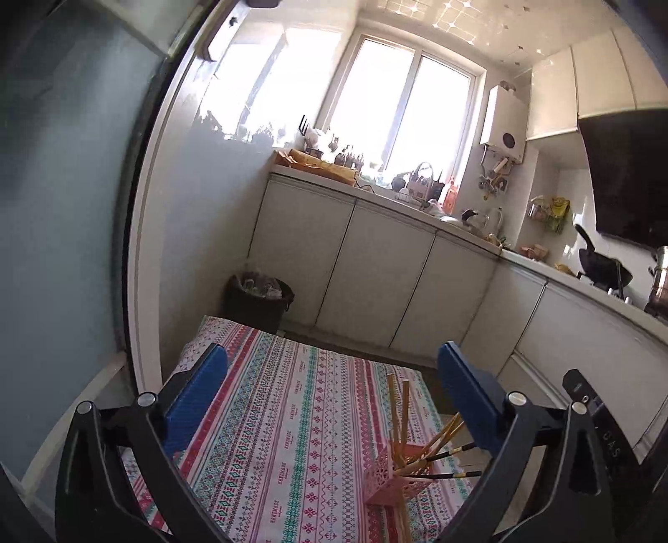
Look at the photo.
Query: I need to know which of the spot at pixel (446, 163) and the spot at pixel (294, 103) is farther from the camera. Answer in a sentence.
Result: I'd go with the spot at pixel (446, 163).
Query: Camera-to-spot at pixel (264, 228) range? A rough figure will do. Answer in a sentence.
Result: It's about 111 centimeters away.
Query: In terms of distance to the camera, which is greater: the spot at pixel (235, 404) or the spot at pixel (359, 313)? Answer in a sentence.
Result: The spot at pixel (359, 313), it's more distant.
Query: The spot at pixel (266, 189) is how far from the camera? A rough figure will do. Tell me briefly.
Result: 106 centimeters from the camera.
